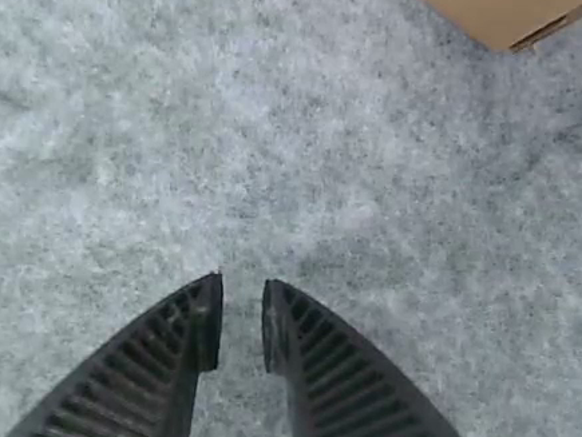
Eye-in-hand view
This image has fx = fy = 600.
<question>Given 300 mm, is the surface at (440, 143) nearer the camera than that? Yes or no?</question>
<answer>Yes.</answer>
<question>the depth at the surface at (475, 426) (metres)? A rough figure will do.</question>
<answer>0.15 m.</answer>
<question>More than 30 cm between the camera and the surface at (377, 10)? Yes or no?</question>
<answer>No.</answer>
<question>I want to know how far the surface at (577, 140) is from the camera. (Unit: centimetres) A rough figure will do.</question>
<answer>15 cm.</answer>
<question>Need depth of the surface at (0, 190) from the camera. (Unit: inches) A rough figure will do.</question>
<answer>5 in.</answer>
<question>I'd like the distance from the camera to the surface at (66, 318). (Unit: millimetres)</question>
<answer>136 mm.</answer>
